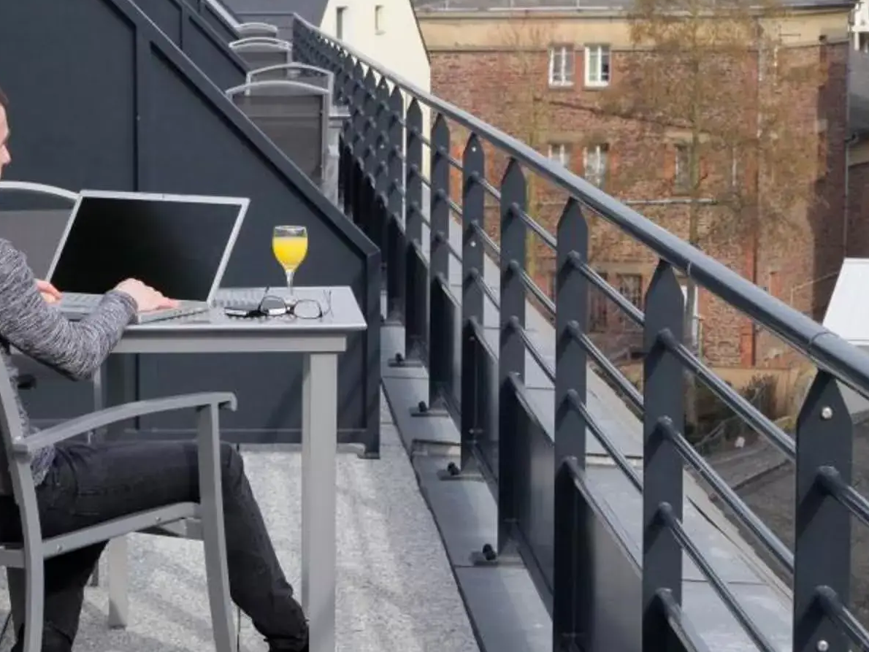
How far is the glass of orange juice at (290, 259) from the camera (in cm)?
639.8
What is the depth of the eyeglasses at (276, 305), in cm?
608.6
